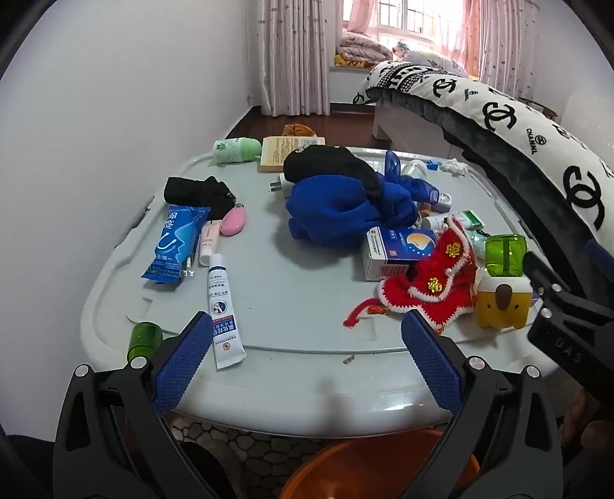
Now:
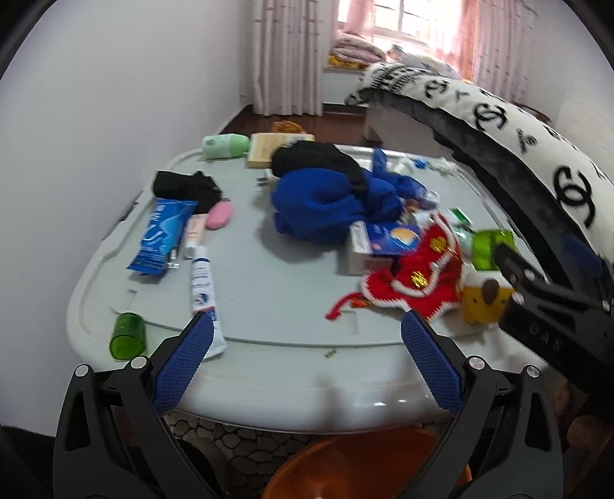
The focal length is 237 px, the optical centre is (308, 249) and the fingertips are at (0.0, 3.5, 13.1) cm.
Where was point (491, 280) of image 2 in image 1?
[504, 285]
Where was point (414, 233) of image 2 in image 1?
[429, 238]
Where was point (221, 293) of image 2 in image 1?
[238, 302]
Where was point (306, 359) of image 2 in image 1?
[324, 366]
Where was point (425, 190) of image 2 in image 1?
[438, 192]
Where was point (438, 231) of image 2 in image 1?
[452, 236]
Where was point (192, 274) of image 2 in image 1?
[209, 283]
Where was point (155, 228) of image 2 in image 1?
[169, 236]
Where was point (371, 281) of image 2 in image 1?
[387, 287]
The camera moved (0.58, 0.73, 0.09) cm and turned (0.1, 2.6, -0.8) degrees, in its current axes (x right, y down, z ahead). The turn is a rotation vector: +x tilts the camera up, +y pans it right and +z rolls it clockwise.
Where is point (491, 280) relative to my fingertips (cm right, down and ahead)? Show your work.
Match in image 1: (504, 285)
Lens distortion: too large to triangulate
Depth by eye ~ 15.3 cm
Right of the camera ~ 15.3 cm
Down from the camera ~ 2.6 cm
From the fingertips = (right, down, depth) - fingertips = (15.3, 2.6, 15.3) - (0.0, 3.5, 13.1) = (15.3, -0.9, 2.2) cm
Between the fingers? no
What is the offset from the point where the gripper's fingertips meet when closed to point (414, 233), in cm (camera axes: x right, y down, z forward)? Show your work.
Match in image 1: (429, 238)
Lens distortion: small
With the camera's turn undone = (429, 238) rotated by (-0.1, -2.6, 0.8) degrees = (416, 240)
Shift in y = 240 - 233 = 7 px, too small to triangulate
Depth by eye ~ 23.5 cm
Right of the camera ~ 11.3 cm
Down from the camera ~ -1.7 cm
From the fingertips = (right, down, depth) - fingertips = (11.3, -1.7, 23.5) - (0.0, 3.5, 13.1) = (11.3, -5.2, 10.4) cm
Between the fingers? no
